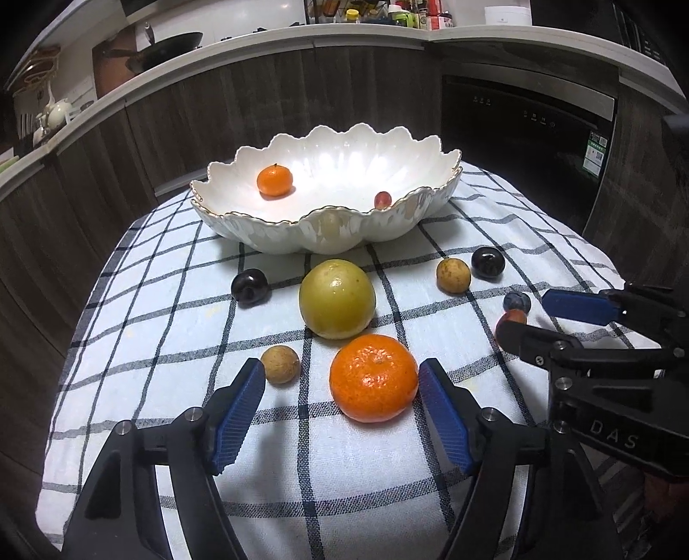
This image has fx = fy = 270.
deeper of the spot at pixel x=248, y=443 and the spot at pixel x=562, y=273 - The spot at pixel x=562, y=273
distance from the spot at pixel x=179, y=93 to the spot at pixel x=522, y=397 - 923 mm
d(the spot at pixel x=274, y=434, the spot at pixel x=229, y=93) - 816 mm
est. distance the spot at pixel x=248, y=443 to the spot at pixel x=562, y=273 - 273 mm
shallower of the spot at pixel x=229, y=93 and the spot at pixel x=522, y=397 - The spot at pixel x=522, y=397
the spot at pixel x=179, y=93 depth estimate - 482 mm
